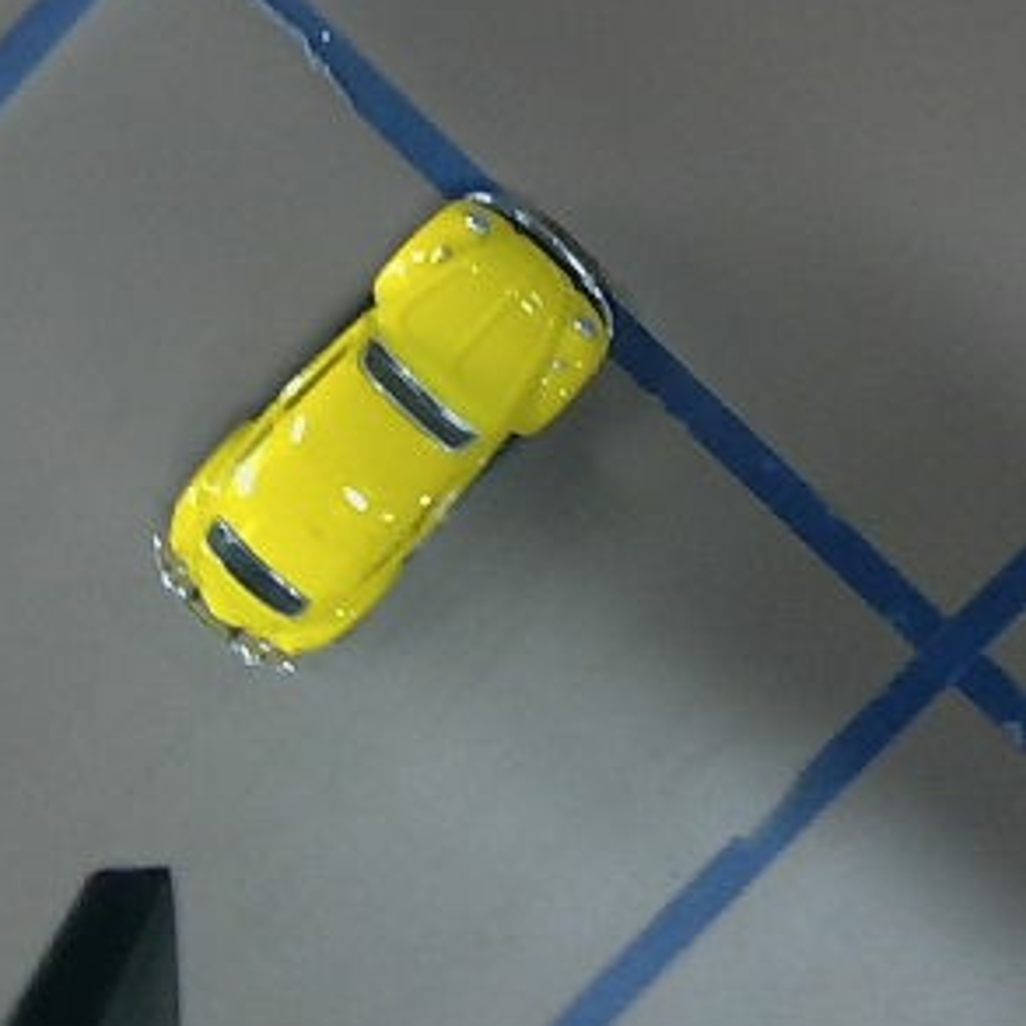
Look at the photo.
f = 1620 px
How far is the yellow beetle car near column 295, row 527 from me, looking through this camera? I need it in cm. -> Approximately 30.7 cm.
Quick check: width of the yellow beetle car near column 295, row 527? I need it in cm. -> Looks like 3.9 cm.
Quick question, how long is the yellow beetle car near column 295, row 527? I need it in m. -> Looks like 0.105 m.
